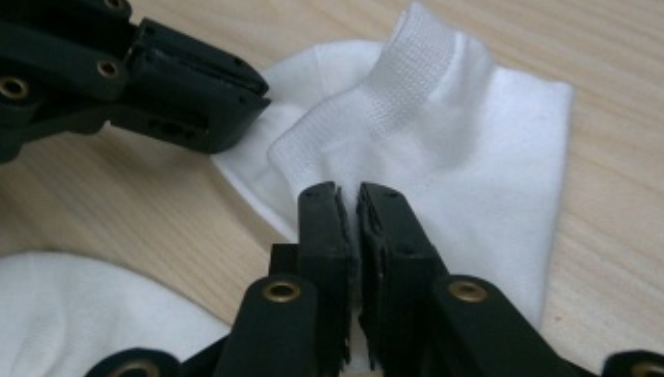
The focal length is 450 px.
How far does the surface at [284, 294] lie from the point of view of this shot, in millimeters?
67 mm
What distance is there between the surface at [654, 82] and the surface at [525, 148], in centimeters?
7.8 cm
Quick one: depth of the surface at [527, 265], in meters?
0.100 m
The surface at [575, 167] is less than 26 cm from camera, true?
Yes
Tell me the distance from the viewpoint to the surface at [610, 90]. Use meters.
0.151 m
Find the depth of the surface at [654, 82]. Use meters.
0.152 m
